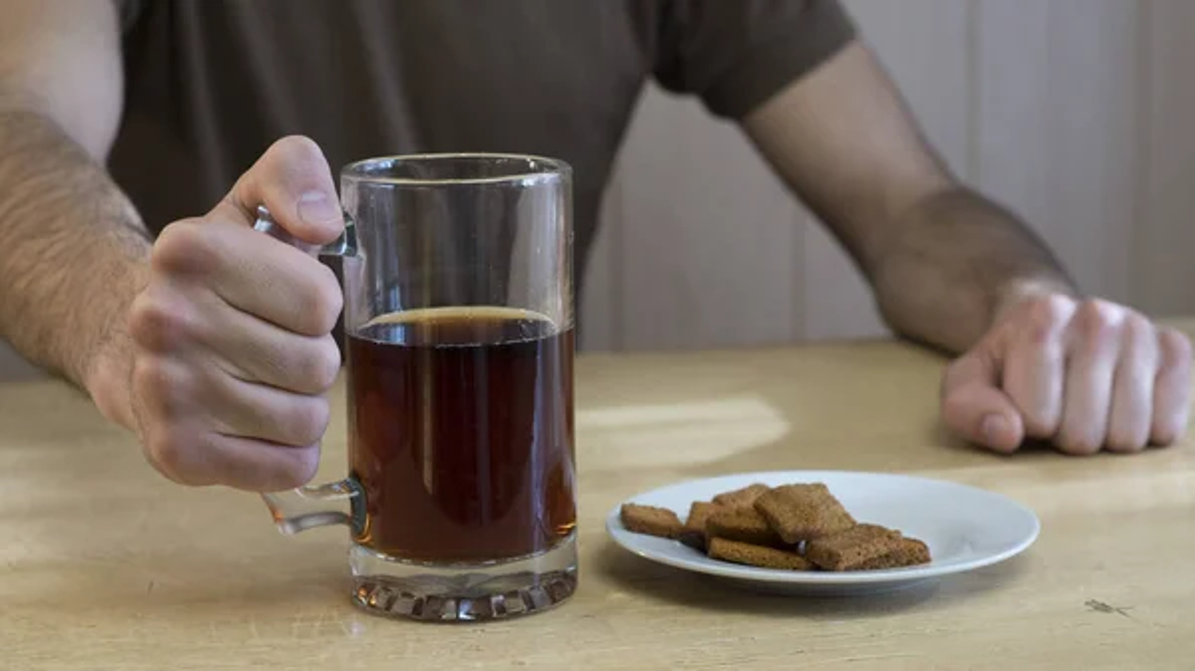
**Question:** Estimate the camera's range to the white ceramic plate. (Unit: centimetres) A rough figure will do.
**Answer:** About 104 cm

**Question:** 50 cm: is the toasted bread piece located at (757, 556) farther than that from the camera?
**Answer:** Yes

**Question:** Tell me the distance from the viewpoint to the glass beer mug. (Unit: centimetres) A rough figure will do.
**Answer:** About 91 cm

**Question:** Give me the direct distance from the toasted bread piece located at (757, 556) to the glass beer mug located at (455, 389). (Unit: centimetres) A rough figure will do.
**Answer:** About 13 cm

